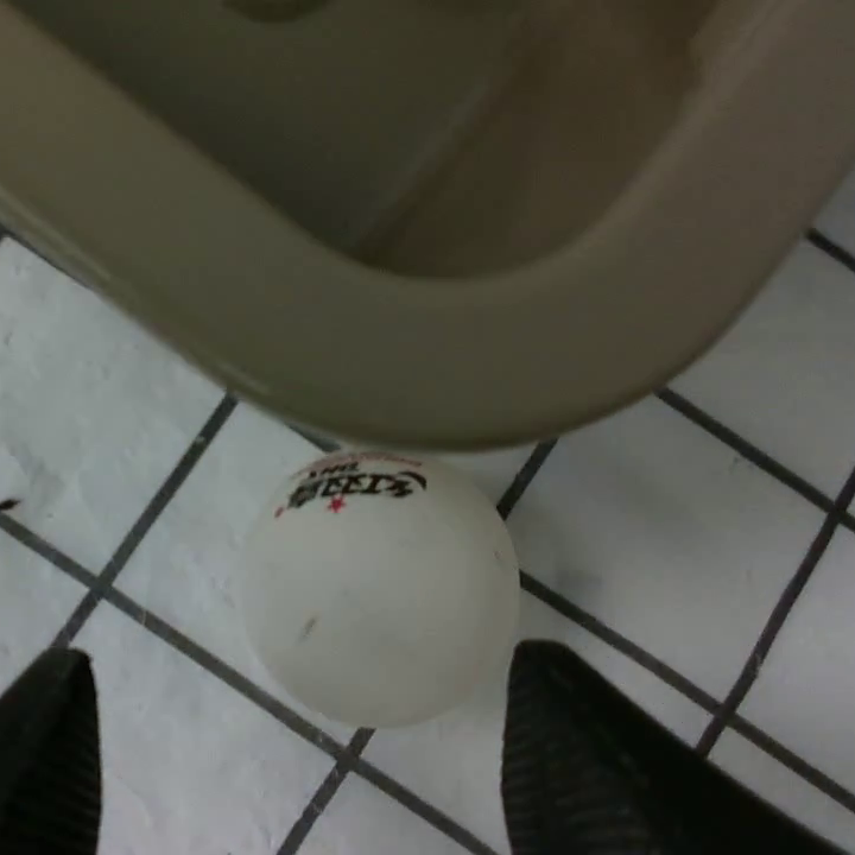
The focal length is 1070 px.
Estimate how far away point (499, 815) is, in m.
0.173
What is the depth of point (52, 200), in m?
0.089
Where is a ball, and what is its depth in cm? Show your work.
Pixel: (380, 568)
Edges: (236, 589), (518, 589)
Size in the image = 518 - 236 = 282 px
Physical size ≈ 3.9 cm
Depth = focal length * physical size / size in the image = 1070 * 3.9 / 282 = 14.8 cm
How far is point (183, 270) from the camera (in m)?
0.090
